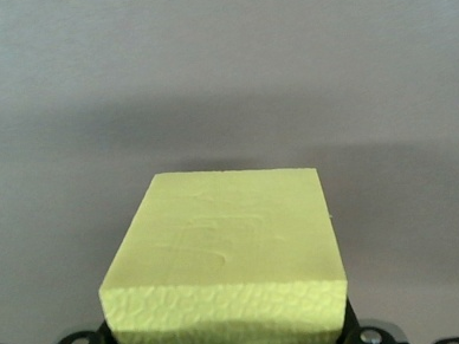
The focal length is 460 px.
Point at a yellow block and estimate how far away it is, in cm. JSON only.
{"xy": [224, 289], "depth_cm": 10.8}
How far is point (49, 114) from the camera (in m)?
0.258
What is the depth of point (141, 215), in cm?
13.9
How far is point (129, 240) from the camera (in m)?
0.126
